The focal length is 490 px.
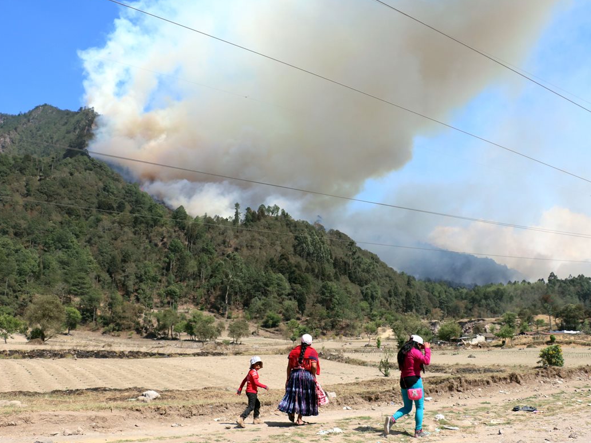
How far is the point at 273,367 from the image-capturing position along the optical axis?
129 feet

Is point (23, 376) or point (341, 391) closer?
point (341, 391)

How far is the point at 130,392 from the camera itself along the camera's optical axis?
20.6 meters

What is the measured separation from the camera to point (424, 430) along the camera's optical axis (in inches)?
407

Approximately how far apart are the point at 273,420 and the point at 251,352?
50.6 meters

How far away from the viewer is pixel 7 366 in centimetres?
3476

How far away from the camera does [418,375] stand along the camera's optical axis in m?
10.1

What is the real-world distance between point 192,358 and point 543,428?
42361 millimetres

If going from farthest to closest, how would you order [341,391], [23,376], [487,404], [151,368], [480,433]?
[151,368]
[23,376]
[341,391]
[487,404]
[480,433]

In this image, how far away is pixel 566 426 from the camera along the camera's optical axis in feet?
33.8

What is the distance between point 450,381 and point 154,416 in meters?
12.1

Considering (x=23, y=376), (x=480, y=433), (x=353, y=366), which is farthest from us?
(x=353, y=366)

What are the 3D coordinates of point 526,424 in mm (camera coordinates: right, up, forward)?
(5110, -4509, 10743)

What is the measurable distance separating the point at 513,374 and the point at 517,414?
9.91m

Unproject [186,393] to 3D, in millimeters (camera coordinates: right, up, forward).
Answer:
(-4210, -6699, 19051)

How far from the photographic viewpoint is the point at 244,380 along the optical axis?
1136 cm

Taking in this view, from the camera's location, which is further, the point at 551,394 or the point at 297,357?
the point at 551,394

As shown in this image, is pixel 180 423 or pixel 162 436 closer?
pixel 162 436

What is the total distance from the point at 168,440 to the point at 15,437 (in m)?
3.21

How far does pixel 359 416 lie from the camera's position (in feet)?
42.4

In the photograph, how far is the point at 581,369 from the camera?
24.5 meters

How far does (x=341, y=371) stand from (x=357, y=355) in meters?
25.5

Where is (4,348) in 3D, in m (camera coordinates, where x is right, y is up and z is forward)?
(-30.20, -13.20, 51.14)
